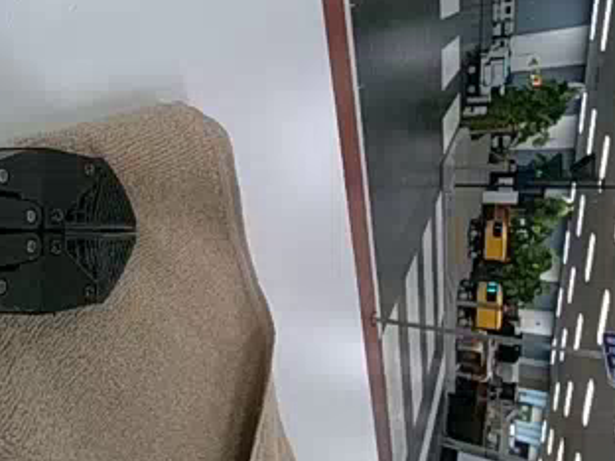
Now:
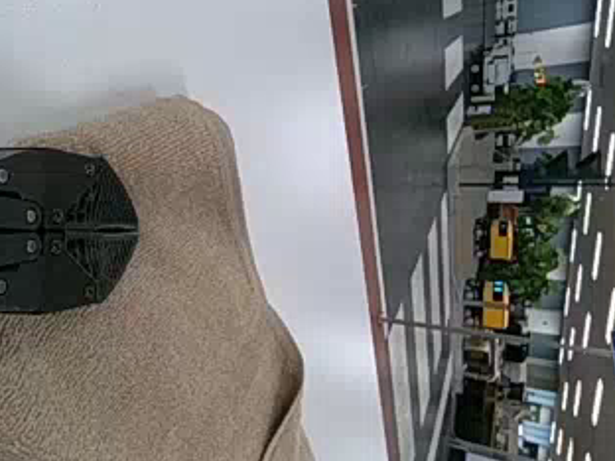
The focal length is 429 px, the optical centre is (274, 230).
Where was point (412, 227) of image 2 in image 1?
[408, 227]
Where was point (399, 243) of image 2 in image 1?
[393, 243]
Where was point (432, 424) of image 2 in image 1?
[424, 424]
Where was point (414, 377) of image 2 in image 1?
[407, 377]
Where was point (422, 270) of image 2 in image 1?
[416, 271]
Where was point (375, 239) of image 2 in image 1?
[370, 239]
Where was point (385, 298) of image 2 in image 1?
[379, 298]
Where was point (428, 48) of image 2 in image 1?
[426, 49]
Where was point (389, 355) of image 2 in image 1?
[382, 355]
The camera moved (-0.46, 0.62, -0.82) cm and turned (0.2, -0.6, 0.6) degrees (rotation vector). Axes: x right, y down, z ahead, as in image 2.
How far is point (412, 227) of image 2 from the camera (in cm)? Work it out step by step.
Match in image 1: (408, 227)
Lens distortion: small
Without the rotation = (408, 227) rotated by (-0.2, 0.6, -0.6) degrees = (413, 227)
Disparity in x = 413 - 412 = 1 px, too small to triangulate
Estimated depth ≈ 405.0 cm
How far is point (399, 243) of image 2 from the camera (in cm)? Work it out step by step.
Match in image 1: (393, 243)
Lens distortion: small
Without the rotation = (393, 243) rotated by (-0.2, 0.6, -0.6) degrees = (398, 243)
Disparity in x = 398 - 399 = -1 px, too small to triangulate
Estimated depth ≈ 368.3 cm
